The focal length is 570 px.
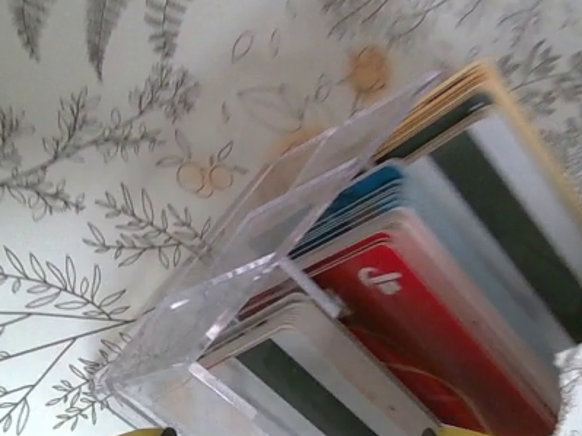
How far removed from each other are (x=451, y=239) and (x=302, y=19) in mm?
107

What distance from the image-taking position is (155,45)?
0.594 ft

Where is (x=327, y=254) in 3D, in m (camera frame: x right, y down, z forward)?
(0.009, 0.009, 0.145)

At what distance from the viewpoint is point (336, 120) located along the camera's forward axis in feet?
0.707

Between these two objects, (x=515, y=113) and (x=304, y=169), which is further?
(x=304, y=169)

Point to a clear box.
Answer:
(228,282)

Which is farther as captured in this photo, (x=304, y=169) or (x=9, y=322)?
(x=304, y=169)

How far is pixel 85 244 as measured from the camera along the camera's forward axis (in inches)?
6.45

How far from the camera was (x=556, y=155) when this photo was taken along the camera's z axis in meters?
0.285

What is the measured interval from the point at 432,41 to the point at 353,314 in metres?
0.146

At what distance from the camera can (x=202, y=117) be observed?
18.7 centimetres

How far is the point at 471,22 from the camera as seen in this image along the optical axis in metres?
0.260

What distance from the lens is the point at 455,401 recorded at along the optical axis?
0.159m

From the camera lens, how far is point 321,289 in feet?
0.478

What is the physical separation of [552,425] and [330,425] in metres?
0.064

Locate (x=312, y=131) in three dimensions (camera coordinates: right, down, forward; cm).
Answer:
(0.8, -3.1, 20.9)

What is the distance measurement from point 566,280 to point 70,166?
0.149 meters

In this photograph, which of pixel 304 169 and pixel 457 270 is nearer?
pixel 457 270
